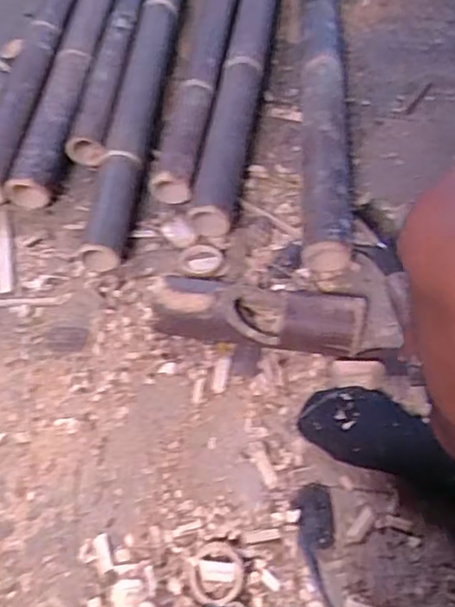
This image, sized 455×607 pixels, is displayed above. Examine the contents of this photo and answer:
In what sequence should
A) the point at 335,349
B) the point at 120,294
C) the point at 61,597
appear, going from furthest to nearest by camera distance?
the point at 120,294, the point at 335,349, the point at 61,597

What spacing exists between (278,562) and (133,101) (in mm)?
788

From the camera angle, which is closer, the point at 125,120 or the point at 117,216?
the point at 117,216

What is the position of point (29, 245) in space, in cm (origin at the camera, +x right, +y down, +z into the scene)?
(-31.0, -9.0, 91.9)

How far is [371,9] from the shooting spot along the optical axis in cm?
119.5

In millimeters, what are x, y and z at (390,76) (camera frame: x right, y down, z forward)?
(309, -429, 1091)

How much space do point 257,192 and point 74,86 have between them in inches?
14.86

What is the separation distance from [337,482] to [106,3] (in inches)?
40.64

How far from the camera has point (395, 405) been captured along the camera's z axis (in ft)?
2.394

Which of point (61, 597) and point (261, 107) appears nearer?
point (61, 597)

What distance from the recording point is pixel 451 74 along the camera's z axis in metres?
1.084

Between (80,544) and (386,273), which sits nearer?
(80,544)

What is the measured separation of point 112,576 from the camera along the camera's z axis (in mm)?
676

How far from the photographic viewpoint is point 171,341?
818 mm

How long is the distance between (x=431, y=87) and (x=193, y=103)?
0.451 meters

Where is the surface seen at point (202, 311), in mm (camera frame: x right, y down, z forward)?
(-33, 11, 788)

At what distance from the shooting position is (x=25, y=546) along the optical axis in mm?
700

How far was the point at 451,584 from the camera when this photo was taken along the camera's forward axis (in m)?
0.657

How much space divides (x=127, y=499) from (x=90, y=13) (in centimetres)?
95.6

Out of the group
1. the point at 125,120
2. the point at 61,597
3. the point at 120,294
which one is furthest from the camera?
the point at 125,120

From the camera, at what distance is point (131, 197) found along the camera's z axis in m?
0.919

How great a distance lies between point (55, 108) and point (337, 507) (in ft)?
2.483

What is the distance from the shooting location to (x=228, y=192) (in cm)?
94.5
